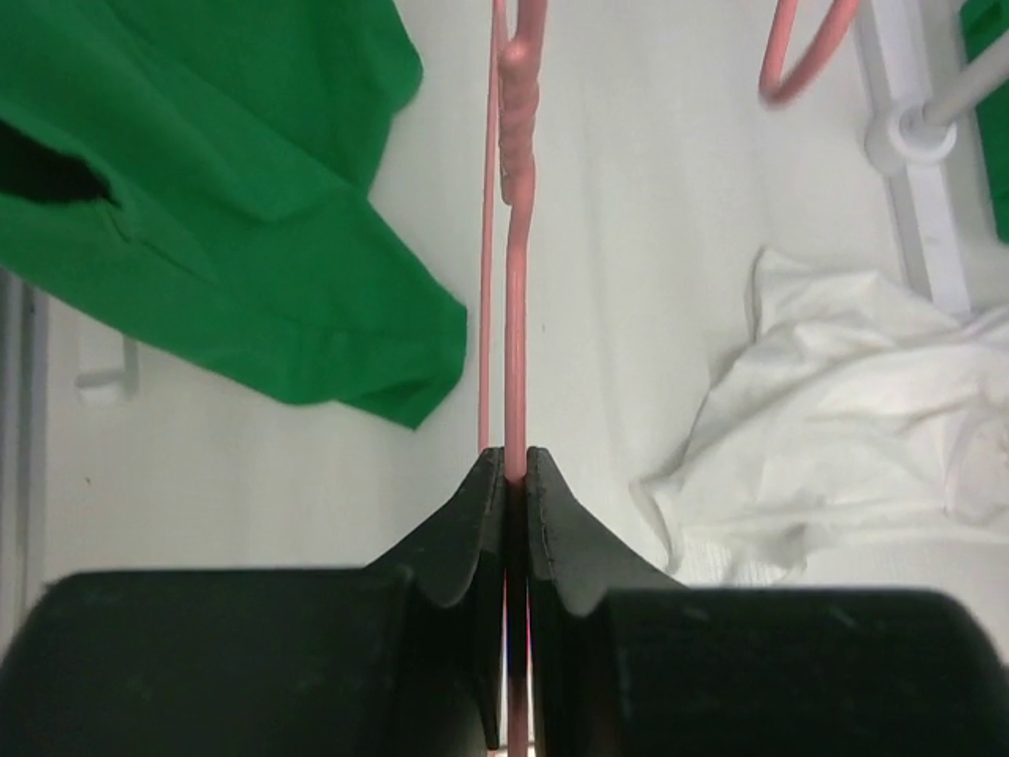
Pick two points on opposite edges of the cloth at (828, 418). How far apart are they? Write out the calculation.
Real size ≈ 20.3 cm
Endpoints: (828, 272), (828, 548)
Apparent size = 548 − 272 = 276 px
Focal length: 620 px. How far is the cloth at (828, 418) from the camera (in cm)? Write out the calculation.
Distance from the camera = focal length × real size / apparent size = 620 × 20.3 / 276 = 45.6 cm
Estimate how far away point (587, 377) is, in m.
0.45
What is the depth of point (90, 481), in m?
0.42
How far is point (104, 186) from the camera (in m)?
0.21
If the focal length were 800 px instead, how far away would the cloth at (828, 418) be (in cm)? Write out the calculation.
Distance from the camera = focal length × real size / apparent size = 800 × 20.3 / 276 = 58.8 cm
